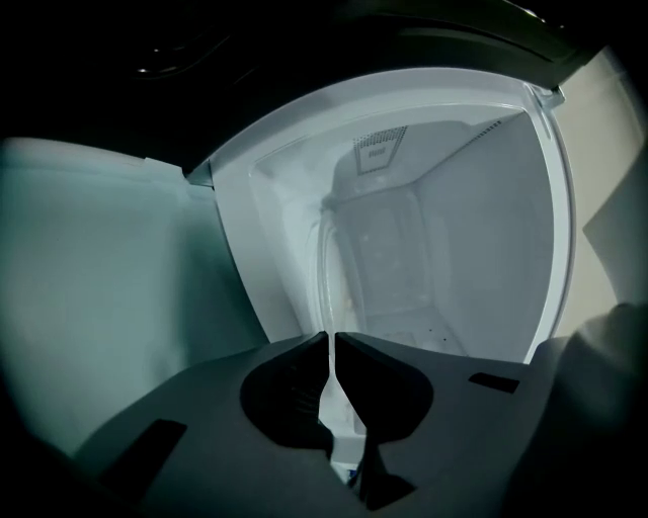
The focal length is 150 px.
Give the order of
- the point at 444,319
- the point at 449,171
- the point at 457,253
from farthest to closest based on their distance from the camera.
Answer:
the point at 444,319 → the point at 457,253 → the point at 449,171

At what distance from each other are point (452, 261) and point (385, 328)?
0.630ft

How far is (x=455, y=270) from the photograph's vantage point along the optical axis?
0.687ft

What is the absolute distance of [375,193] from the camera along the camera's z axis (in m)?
0.278

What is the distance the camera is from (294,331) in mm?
111

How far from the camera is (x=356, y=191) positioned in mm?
262

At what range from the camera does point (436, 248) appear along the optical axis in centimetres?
25.4

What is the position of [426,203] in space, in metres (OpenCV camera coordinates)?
(0.183, -0.100, 0.246)

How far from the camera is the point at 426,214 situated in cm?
25.7

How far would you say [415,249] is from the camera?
29.3cm

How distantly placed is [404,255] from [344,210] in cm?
15.3

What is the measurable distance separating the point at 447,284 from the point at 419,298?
84 millimetres

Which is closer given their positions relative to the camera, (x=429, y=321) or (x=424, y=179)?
(x=424, y=179)

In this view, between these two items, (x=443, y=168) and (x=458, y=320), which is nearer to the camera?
(x=443, y=168)

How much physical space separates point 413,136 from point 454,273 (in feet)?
0.712

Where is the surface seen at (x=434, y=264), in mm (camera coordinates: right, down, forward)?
(217, 14, 274)

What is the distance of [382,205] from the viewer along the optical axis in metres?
0.284

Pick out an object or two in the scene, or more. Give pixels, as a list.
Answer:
- clear round glass turntable plate (327,305)
